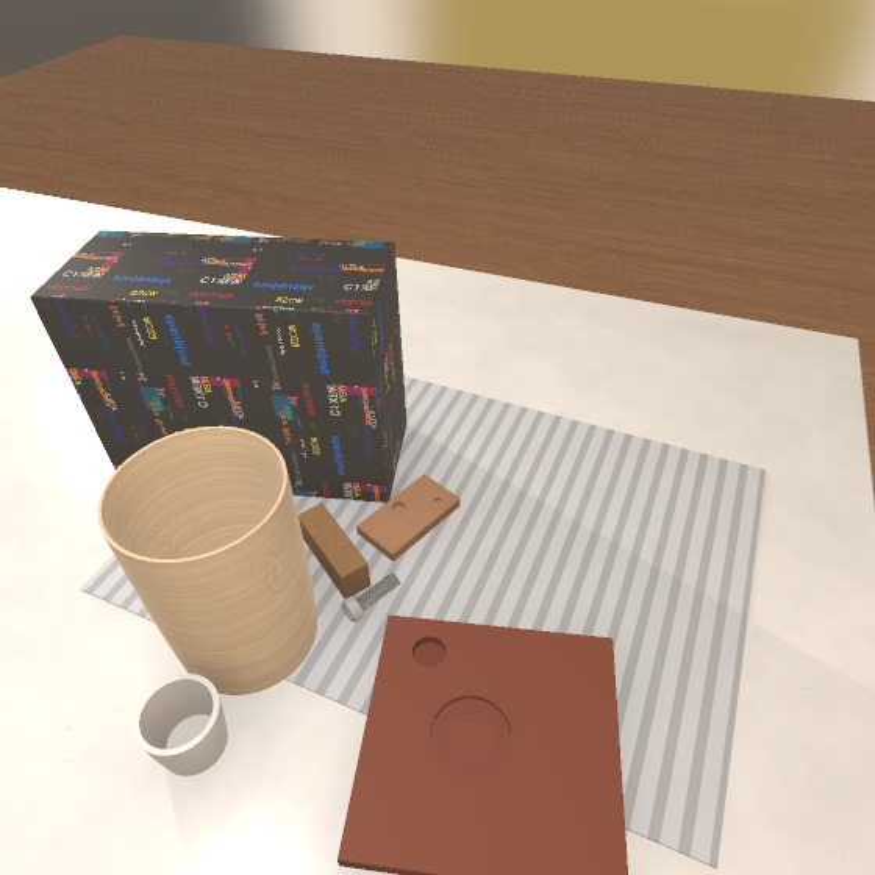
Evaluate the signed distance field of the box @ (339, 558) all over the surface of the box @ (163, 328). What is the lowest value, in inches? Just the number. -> 1.2
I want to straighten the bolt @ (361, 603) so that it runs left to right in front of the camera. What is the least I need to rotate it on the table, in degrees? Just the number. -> 41
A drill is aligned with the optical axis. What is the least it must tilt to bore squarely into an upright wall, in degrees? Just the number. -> 43
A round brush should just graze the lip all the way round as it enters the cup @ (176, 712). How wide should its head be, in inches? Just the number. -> 1.8
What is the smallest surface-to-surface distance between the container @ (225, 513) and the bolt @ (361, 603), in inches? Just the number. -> 0.8
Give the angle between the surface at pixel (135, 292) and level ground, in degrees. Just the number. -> 1
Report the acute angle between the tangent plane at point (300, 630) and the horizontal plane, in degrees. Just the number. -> 87
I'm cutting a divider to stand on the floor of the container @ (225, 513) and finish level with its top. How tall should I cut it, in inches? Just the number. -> 6.0
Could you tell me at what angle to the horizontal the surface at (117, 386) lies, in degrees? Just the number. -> 90
